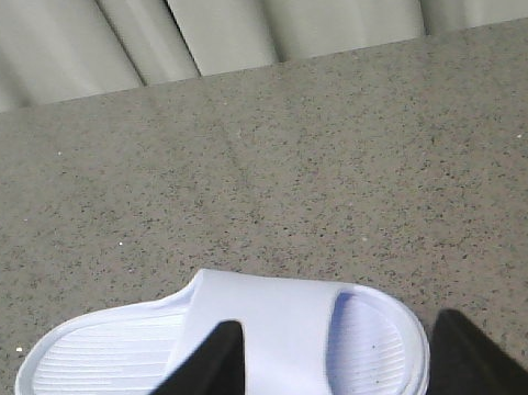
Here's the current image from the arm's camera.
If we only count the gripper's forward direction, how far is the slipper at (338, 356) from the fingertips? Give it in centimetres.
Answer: Approximately 13.7 cm
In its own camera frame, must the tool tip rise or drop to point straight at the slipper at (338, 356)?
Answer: Down
